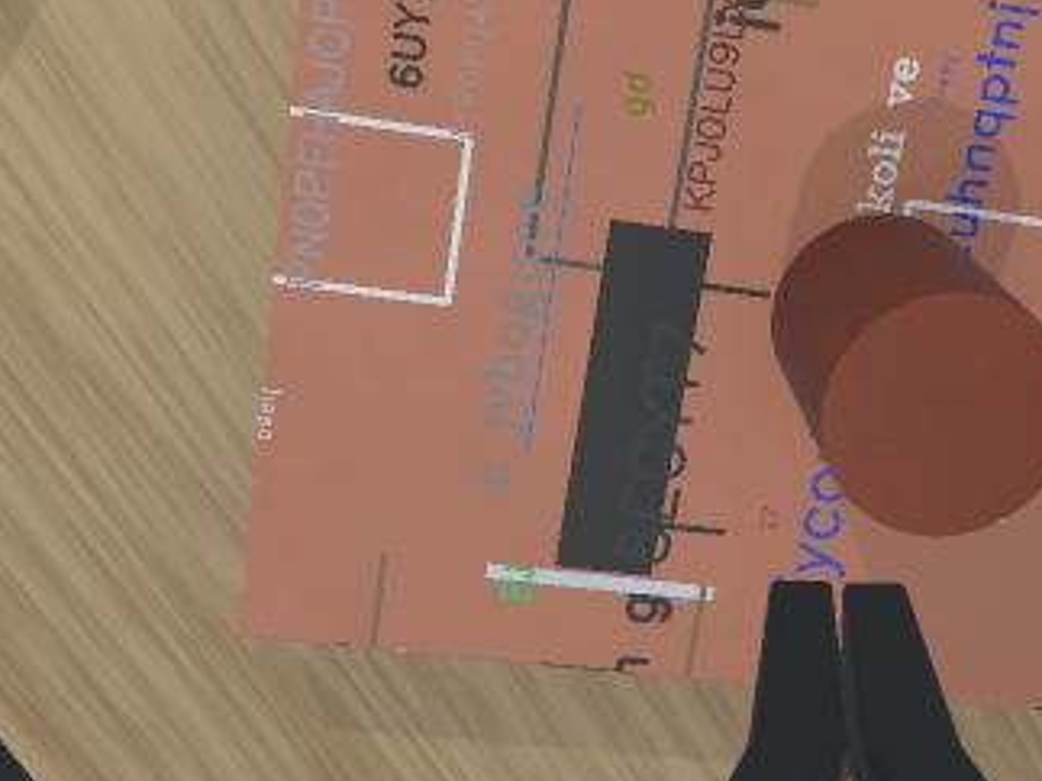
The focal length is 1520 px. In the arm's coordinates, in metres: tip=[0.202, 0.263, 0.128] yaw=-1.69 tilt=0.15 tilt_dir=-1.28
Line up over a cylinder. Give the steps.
Cylinder: pixel (921, 375)
Going straight down, the gripper lands at: (680, 232)
Error right in the image: about 0.031 m
Error up in the image: about -0.010 m
Image right, in the arm's axes = (cos(yaw), sin(yaw)) = (cos(-1.69), sin(-1.69)) = (-0.119, -0.993)
Image up, in the arm's axes = (-sin(yaw), cos(yaw)) = (0.993, -0.119)
Move = error right * image right + error up * image up = 0.031 * (-0.119, -0.993) + (-0.010) * (0.993, -0.119) = (-0.014, -0.030) m
Goal = tip + move = (0.202, 0.263) + (-0.014, -0.030) = (0.188, 0.233) m
Distance to move = sqrt((-0.014)^2 + (-0.030)^2) = 0.033 m
Lined up before moving (within 0.02 m)? 0.033 >= 0.02, so no
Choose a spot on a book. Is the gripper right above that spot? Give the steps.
Book: pixel (646, 211)
Going straight down, the gripper lands at: (680, 232)
Error right in the image: about -0.006 m
Error up in the image: about 0.003 m
Image right, in the arm's axes = (cos(yaw), sin(yaw)) = (cos(-1.69), sin(-1.69)) = (-0.119, -0.993)
Image up, in the arm's axes = (-sin(yaw), cos(yaw)) = (0.993, -0.119)
Move = error right * image right + error up * image up = -0.006 * (-0.119, -0.993) + 0.003 * (0.993, -0.119) = (0.004, 0.006) m
Goal = tip + move = (0.202, 0.263) + (0.004, 0.006) = (0.206, 0.269) m
Distance to move = sqrt(0.004^2 + 0.006^2) = 0.007 m
Lined up (within 0.02 m)? 0.007 < 0.02, so yes
